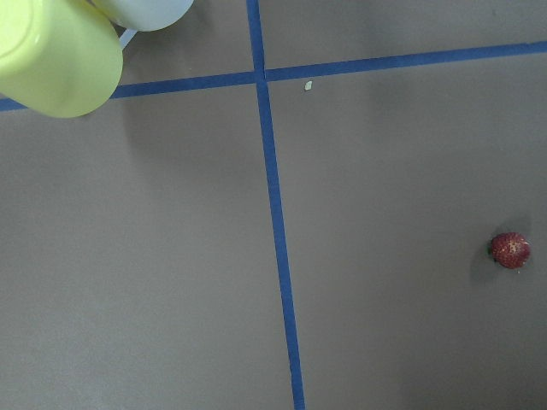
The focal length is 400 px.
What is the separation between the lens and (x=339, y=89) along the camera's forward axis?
33.6 cm

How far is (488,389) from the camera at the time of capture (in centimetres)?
37.1

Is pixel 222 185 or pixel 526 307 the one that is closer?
pixel 222 185

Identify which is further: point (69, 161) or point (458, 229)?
point (458, 229)

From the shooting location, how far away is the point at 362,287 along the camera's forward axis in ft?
1.163

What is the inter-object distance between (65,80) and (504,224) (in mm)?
358

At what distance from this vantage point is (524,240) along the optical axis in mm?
333

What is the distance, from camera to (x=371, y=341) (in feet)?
1.181

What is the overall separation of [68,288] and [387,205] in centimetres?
28.4

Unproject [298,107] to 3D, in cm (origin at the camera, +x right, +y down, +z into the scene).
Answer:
(2.1, -8.5, 33.5)

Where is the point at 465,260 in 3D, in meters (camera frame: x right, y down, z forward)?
(0.172, 0.048, 0.357)

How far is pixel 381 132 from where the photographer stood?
0.341 meters

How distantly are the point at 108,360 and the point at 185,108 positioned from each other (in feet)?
0.749

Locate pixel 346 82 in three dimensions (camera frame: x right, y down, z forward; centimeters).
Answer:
(6.1, -10.5, 33.5)

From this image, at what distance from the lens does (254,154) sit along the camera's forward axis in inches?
13.26

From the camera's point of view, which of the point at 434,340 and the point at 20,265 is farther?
the point at 434,340

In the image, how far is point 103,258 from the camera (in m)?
0.339

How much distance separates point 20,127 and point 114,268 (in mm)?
138

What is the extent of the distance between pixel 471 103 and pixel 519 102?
0.043 metres

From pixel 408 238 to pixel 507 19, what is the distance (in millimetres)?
206

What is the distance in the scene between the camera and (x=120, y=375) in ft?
1.148
